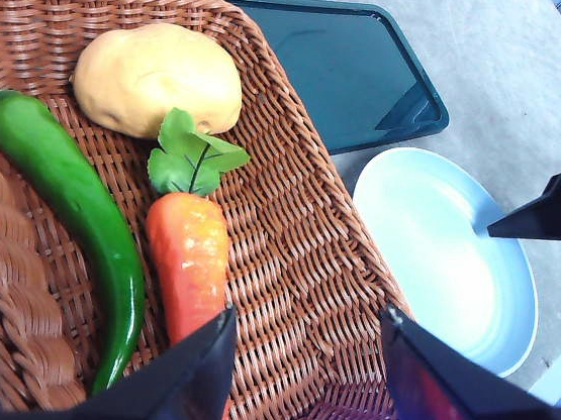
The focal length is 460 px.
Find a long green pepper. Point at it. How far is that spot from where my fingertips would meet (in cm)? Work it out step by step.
Where the fingertips would meet: pixel (309, 321), depth ≈ 13.3 cm
Long green pepper: pixel (76, 207), depth ≈ 22.0 cm
Forward = object depth - fingertip depth = 22.0 - 13.3 = 8.7 cm
Right of the fingertips ≈ -11.1 cm
Down from the fingertips ≈ -3.7 cm
Distance = √(forward² + right² + down²) = √(8.7² + (-11.1)² + (-3.7)²) = 14.6 cm
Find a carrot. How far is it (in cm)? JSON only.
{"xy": [189, 264], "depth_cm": 23.2}
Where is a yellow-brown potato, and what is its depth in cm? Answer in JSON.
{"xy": [159, 79], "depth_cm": 24.2}
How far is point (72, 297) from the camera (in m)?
0.23
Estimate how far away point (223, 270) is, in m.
0.24
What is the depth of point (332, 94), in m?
0.42
